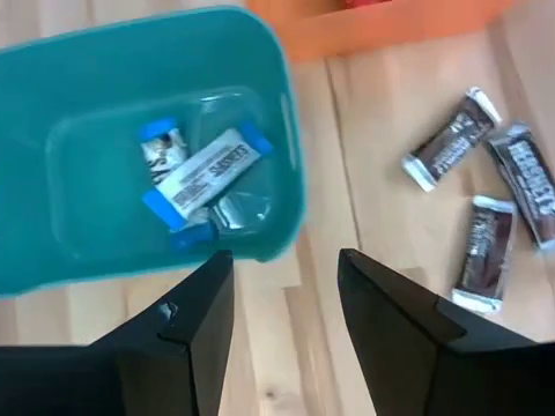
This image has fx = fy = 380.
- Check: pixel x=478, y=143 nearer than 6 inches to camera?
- no
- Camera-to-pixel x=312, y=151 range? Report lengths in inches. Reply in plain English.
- Measured from the camera, pixel x=312, y=151 is 10.9 inches away.
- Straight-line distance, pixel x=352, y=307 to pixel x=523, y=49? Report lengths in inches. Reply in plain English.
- Going straight from pixel x=352, y=307 to pixel x=523, y=49 covers 10.8 inches.
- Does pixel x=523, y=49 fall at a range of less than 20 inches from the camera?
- yes
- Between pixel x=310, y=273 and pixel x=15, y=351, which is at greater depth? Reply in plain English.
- Between pixel x=310, y=273 and pixel x=15, y=351, the more distant from the lens is pixel x=310, y=273.
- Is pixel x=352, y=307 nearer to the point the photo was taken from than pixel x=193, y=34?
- yes
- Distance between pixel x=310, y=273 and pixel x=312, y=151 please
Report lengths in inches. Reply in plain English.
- Measured point to point, pixel x=310, y=273 and pixel x=312, y=151 are 3.5 inches apart.
